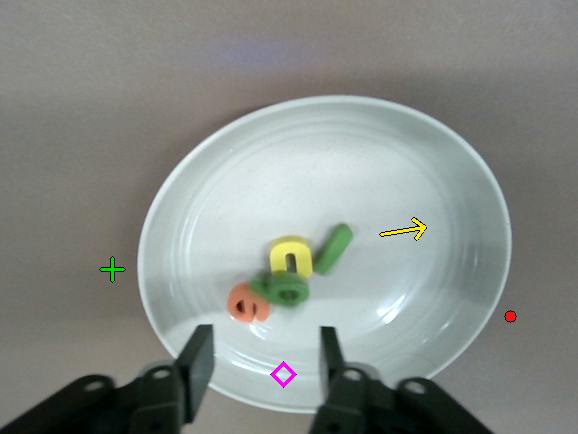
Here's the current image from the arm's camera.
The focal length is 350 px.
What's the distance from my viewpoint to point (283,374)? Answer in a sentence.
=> From where the picture was taken, point (283,374) is about 0.236 metres away.
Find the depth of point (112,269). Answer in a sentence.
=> From the look of it, point (112,269) is 0.207 metres from the camera.
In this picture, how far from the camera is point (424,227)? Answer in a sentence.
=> Point (424,227) appears at a camera distance of 0.198 metres.
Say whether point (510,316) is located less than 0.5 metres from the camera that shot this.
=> yep
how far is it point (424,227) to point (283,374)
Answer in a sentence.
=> distance from point (424,227) to point (283,374) is roughly 0.135 metres
